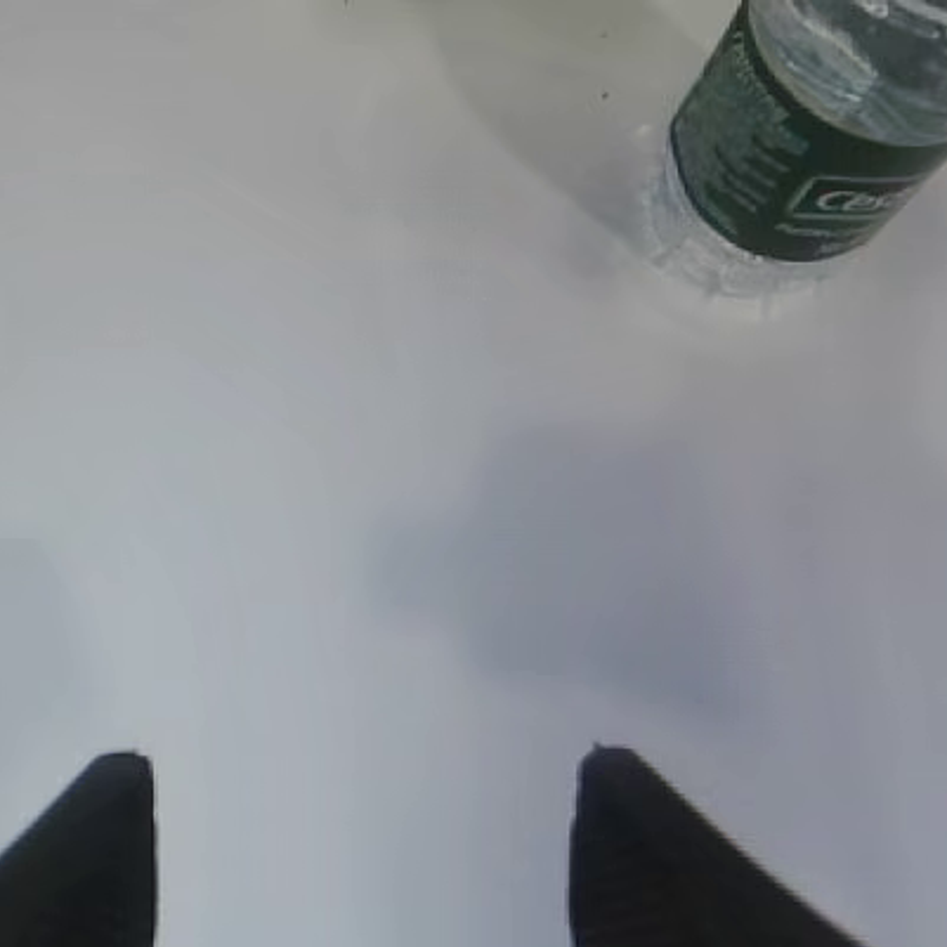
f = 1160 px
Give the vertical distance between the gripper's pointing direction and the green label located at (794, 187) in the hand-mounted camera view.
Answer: Up by 50 mm
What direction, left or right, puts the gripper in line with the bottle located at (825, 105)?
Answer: Right
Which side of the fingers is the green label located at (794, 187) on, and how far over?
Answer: Right by 100 mm
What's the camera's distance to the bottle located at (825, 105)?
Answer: 243 mm
